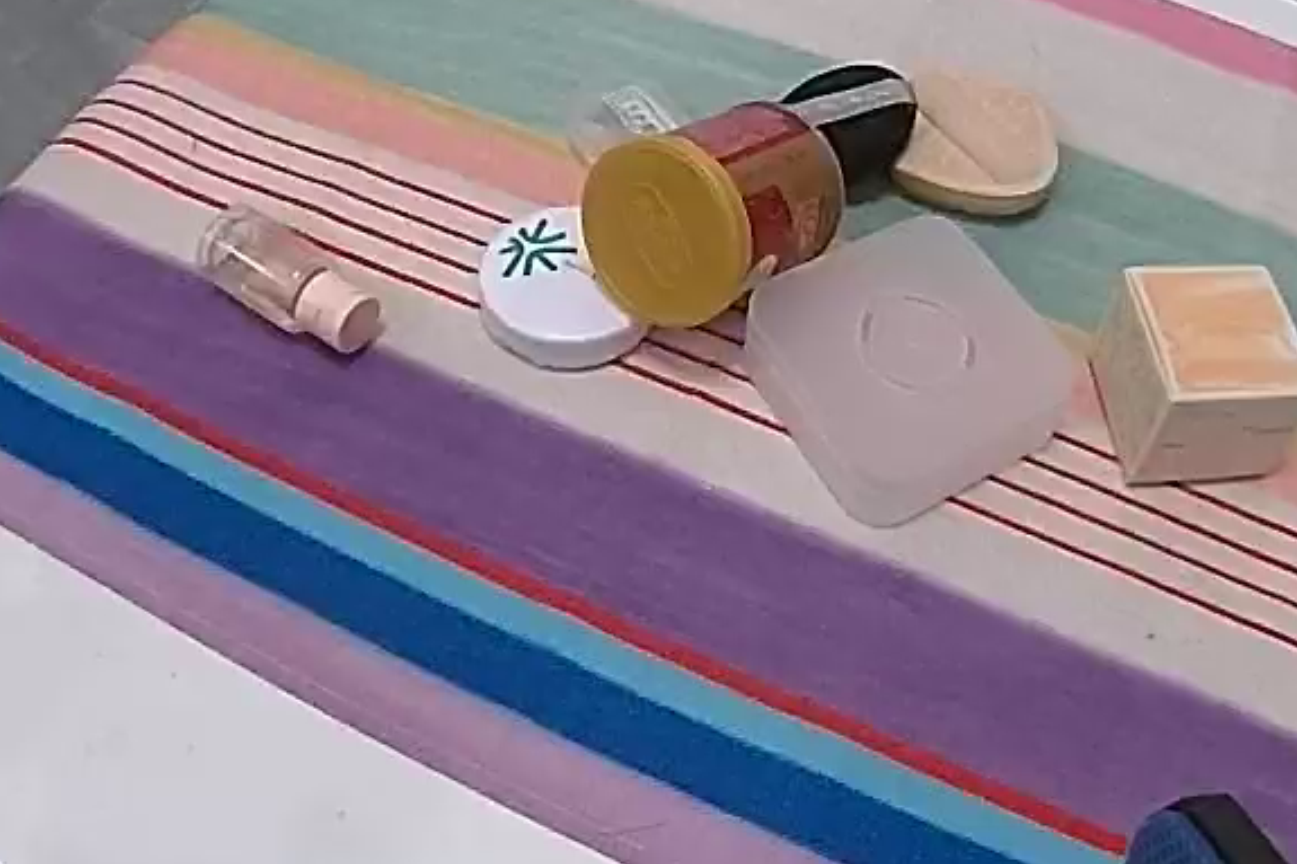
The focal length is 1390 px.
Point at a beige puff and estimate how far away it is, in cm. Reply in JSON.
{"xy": [982, 136], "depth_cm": 45.7}
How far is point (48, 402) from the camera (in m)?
0.43
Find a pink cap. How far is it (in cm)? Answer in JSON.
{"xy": [348, 316], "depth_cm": 41.9}
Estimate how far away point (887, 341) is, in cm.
39.9
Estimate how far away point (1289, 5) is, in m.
0.53
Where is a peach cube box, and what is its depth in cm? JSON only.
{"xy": [1207, 371], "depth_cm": 36.3}
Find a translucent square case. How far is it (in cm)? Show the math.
Location: (896, 366)
Endpoints: (833, 252), (987, 479)
Span in pixels = √((987 − 833)² + (479 − 252)²) = 274 px
True span ≈ 8.3 cm
Distance from the camera = focal length × true span ÷ span in pixels = 1390 × 8.3 ÷ 274 = 42.1 cm
